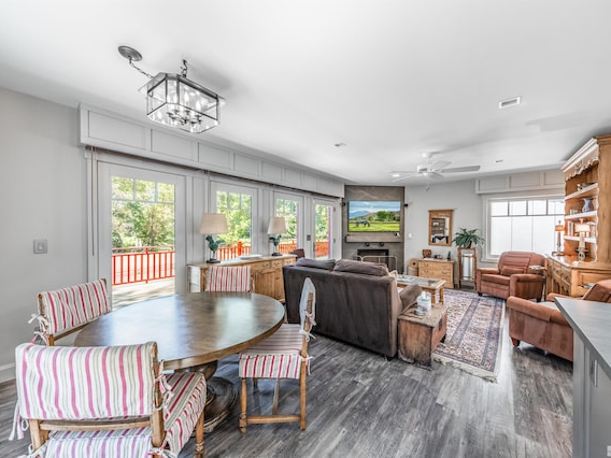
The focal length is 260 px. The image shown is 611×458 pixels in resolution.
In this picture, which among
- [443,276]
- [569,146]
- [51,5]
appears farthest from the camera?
[443,276]

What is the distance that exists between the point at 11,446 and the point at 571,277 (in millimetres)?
5506

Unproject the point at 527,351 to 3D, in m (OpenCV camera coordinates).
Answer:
(2.55, 1.40, 3.03)

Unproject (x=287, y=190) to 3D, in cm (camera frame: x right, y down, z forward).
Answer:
(-37, -80, 558)

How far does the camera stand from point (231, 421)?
1948 millimetres

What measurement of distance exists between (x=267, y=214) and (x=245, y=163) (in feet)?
3.54

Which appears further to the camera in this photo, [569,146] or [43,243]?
[569,146]

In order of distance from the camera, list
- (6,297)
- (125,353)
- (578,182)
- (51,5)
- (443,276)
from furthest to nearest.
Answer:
(443,276)
(578,182)
(6,297)
(51,5)
(125,353)

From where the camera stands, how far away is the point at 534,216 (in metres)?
5.91

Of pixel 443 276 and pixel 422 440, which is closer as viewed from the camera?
pixel 422 440

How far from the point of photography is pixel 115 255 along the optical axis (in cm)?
325

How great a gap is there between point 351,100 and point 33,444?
3012 millimetres

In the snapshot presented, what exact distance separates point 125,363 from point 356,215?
684 centimetres

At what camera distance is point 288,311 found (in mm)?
3638

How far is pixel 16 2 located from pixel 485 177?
750 centimetres

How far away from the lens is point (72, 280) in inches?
115

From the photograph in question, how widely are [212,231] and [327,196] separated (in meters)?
3.62

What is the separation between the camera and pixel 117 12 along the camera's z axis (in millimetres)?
1534

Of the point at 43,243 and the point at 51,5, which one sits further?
the point at 43,243

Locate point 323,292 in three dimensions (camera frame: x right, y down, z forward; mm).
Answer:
(217, 778, 3216)

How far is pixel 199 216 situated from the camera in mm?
4070

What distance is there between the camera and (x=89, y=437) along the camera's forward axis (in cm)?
112

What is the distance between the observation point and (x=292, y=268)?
3534 mm
